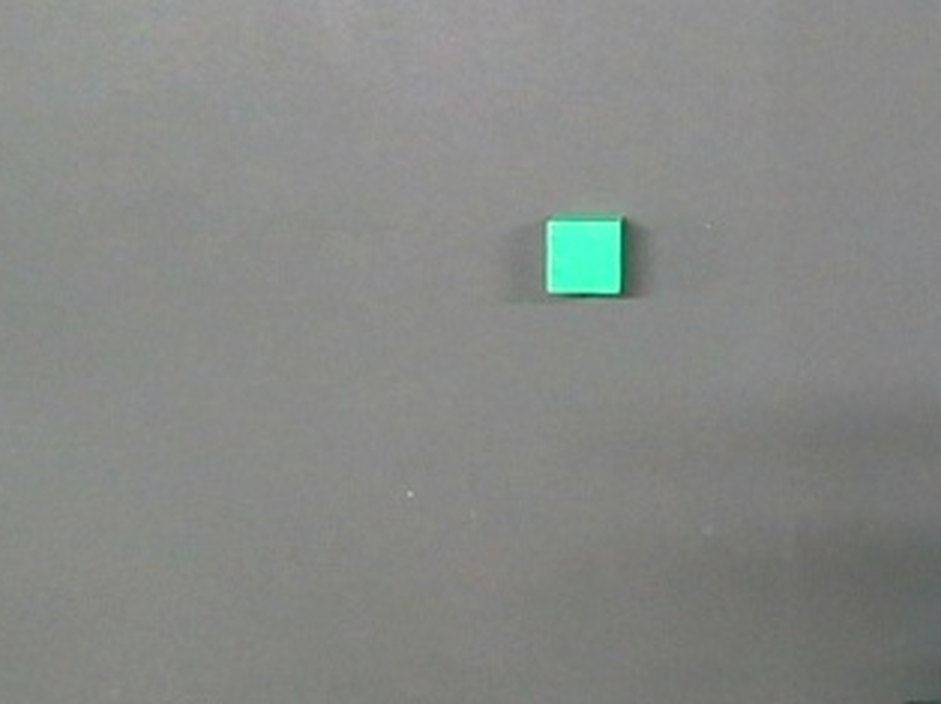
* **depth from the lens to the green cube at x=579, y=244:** 0.564m
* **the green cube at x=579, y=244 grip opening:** 0.036m
